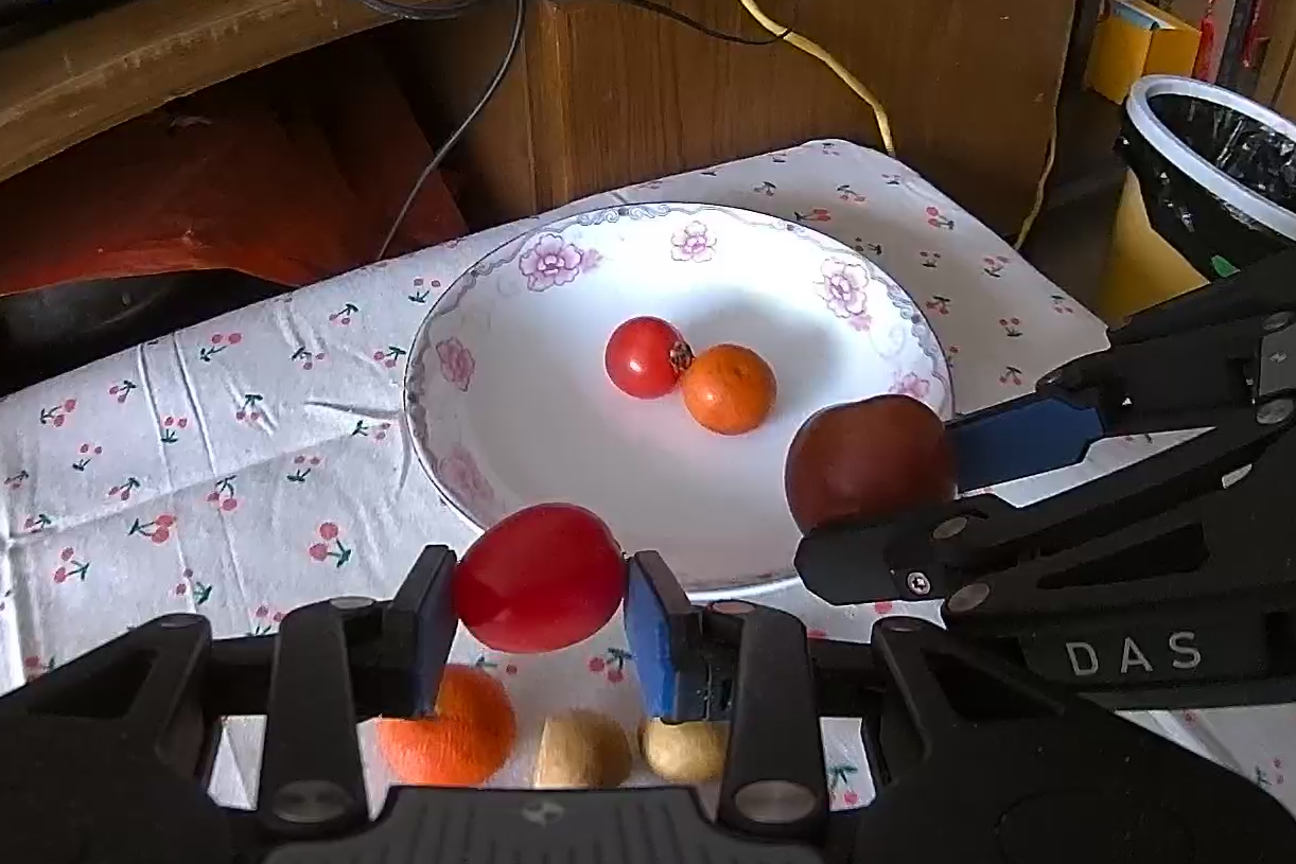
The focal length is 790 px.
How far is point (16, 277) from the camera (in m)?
0.300
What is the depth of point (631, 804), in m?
0.057
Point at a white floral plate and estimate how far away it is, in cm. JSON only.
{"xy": [537, 454], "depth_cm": 26.5}
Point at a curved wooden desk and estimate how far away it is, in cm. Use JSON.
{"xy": [134, 62], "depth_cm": 22.8}
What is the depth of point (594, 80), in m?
0.340
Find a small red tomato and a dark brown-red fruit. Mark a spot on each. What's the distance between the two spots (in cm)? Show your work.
Small red tomato: pixel (645, 358), depth ~ 26.8 cm
Dark brown-red fruit: pixel (868, 459), depth ~ 16.2 cm
Difference across the image ~ 4.4 cm
Depth difference = 26.8 - 16.2 = 10.6 cm
Total distance = sqrt(difference across the image**2 + depth difference**2) = sqrt(4.4**2 + 10.6**2) = 11.5 cm
